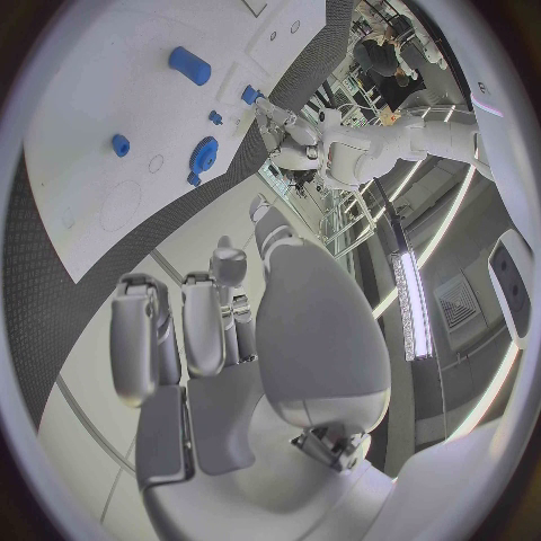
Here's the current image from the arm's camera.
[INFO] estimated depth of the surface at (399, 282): 49 centimetres
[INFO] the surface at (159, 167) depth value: 16 centimetres
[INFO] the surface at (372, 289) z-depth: 219 centimetres
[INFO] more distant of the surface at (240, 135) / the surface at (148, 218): The surface at (240, 135)
